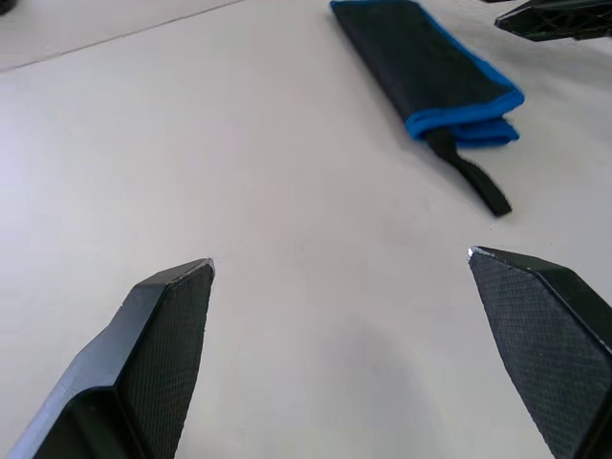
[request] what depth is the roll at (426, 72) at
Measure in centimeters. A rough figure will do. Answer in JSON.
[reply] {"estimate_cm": 25}
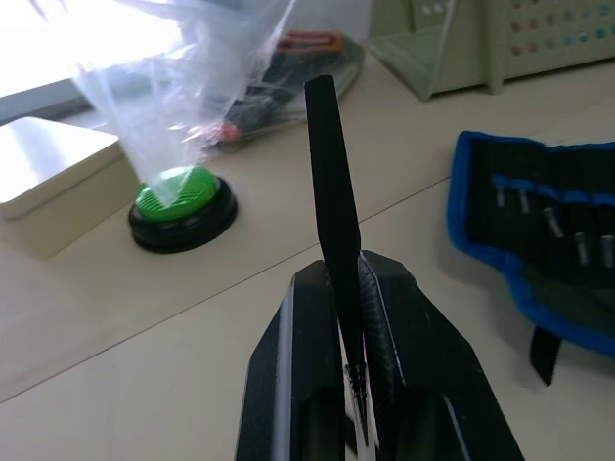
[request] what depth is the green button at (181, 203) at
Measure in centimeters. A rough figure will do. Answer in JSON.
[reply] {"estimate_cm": 28}
